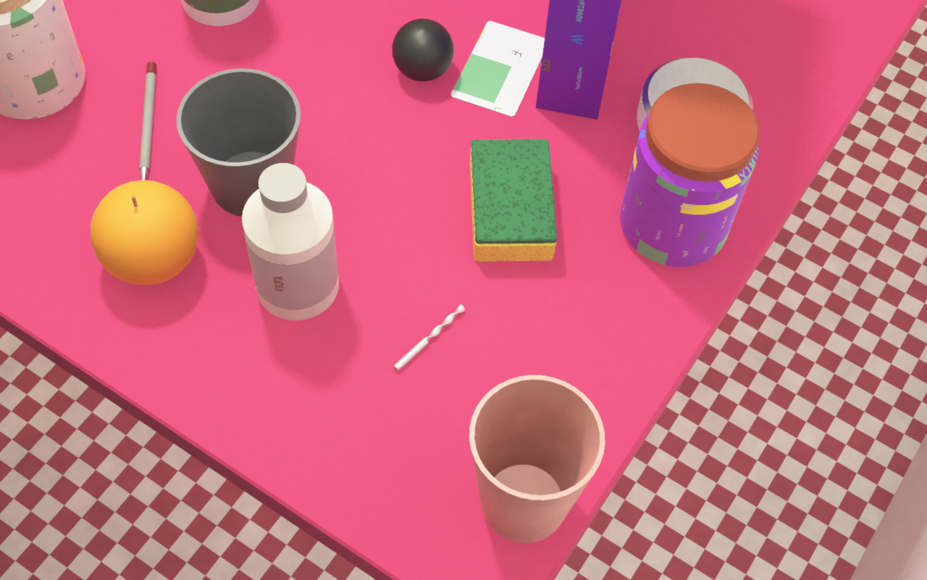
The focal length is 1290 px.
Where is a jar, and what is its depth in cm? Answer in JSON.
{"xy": [689, 174], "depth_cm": 84.8}
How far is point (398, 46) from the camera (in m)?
0.993
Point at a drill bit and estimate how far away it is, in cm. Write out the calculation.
Position in the image: (426, 340)
Edge pixels: (394, 369), (463, 307)
Size in the image = √((463 - 394)² + (369 - 307)²) = 93 px
True size ≈ 6.8 cm
Depth = focal length × true size / size in the image = 1290 × 6.8 / 93 = 94.3 cm
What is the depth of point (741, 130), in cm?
85.8
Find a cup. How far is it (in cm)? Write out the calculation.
Position in the image: (238, 131)
Edge pixels: (195, 162), (299, 105)
Size in the image = √((299 - 195)² + (162 - 105)²) = 119 px
True size ≈ 8.4 cm
Depth = focal length × true size / size in the image = 1290 × 8.4 / 119 = 91.1 cm
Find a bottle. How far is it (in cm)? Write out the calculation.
Position in the image: (291, 244)
Edge pixels: (247, 247), (334, 236)
Size in the image = √((334 - 247)² + (247 - 236)²) = 88 px
True size ≈ 5.7 cm
Depth = focal length × true size / size in the image = 1290 × 5.7 / 88 = 83.6 cm
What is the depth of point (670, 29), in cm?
106.2
